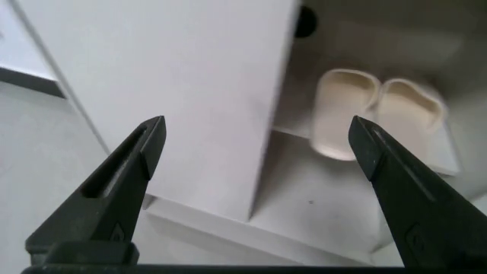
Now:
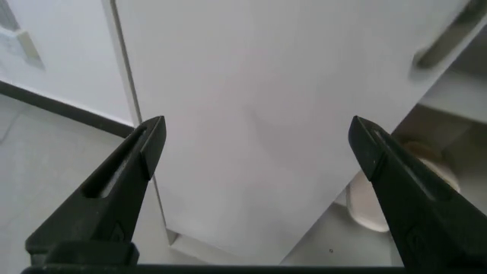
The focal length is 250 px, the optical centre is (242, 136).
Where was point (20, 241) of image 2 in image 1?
[2, 217]
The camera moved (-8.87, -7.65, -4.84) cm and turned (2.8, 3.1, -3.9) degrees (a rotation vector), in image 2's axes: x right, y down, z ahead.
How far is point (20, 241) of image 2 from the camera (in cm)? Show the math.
Same point in image 1: (2, 217)
Lens distortion: small
Without the rotation = (2, 217) rotated by (-2.8, -3.1, 3.9) degrees = (-36, 217)
Parallax in x = -36 - 20 = -56 px
Pixels from centre = -36 - 242 = -278 px
Depth = (focal length * move right - pixels from centre * move ahead) / parallax = (250 * (-8.87) - (-278) * (-4.84)) / (-56) = (-2217.5 - 1345.52) / (-56) = -3563.02 / (-56) = 63.6 cm
